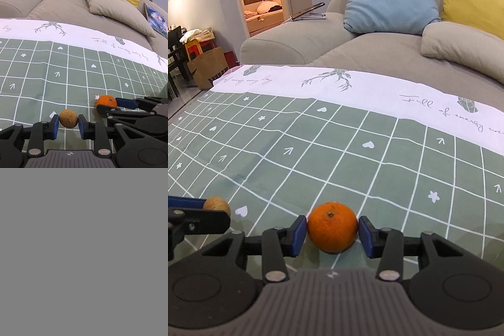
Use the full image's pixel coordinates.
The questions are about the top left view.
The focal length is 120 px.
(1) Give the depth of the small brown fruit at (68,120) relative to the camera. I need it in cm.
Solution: It's about 14.4cm away.
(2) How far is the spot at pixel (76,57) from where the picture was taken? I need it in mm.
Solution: I'd estimate 323mm.
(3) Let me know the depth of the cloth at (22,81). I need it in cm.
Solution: Looks like 22.7cm.
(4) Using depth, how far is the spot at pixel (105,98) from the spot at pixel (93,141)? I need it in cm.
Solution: Roughly 8.8cm.
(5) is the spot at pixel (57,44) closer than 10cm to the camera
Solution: no
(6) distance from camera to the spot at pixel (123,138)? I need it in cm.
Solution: Approximately 7.3cm.
